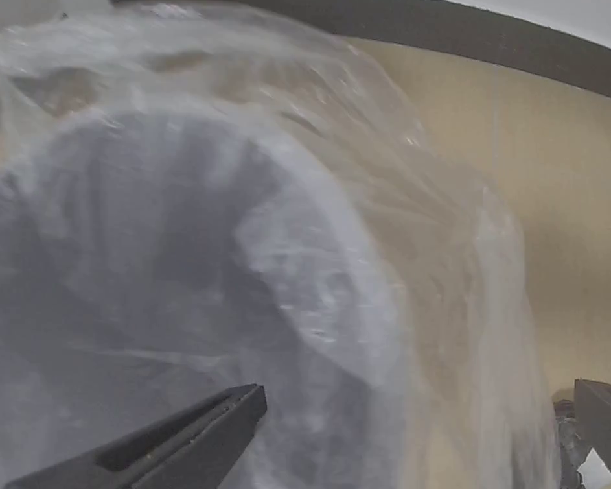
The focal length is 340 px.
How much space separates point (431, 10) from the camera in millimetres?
405

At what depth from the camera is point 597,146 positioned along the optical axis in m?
0.353

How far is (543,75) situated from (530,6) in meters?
0.130

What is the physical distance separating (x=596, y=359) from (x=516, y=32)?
471mm

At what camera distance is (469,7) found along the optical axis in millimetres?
373

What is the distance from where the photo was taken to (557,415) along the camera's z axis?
0.228 meters

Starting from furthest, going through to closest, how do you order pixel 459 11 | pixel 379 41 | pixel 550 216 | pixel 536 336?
1. pixel 379 41
2. pixel 459 11
3. pixel 550 216
4. pixel 536 336

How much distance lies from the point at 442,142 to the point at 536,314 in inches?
9.60

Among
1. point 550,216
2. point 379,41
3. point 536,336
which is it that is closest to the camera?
point 536,336

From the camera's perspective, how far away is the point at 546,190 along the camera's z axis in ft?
1.123

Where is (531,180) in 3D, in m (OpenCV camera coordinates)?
(0.281, -0.081, 0.351)

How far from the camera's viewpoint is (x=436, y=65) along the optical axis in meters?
0.453

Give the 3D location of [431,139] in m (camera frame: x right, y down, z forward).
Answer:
(0.157, -0.136, 0.395)

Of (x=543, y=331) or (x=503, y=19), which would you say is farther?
(x=503, y=19)

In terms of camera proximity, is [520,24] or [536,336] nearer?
[536,336]

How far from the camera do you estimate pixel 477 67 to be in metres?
0.440

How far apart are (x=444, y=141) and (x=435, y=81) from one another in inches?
4.78

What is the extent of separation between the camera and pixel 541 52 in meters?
0.378

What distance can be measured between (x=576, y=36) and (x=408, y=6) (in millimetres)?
265

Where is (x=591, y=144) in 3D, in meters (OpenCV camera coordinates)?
(0.410, -0.148, 0.356)

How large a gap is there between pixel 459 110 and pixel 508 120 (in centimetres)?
7.5

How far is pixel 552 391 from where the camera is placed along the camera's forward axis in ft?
0.849
